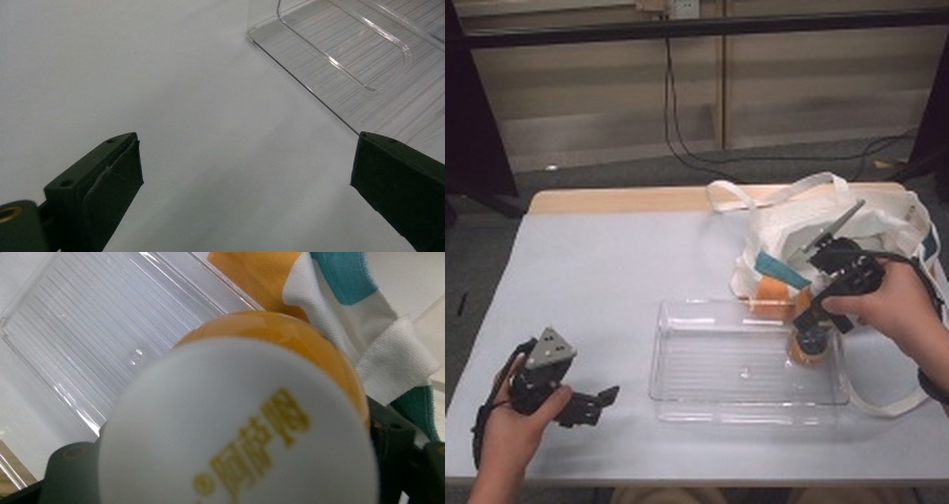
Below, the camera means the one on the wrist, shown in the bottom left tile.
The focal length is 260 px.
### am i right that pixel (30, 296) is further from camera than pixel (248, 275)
yes

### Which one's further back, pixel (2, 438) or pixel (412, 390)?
pixel (2, 438)

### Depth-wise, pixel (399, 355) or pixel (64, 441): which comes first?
pixel (399, 355)

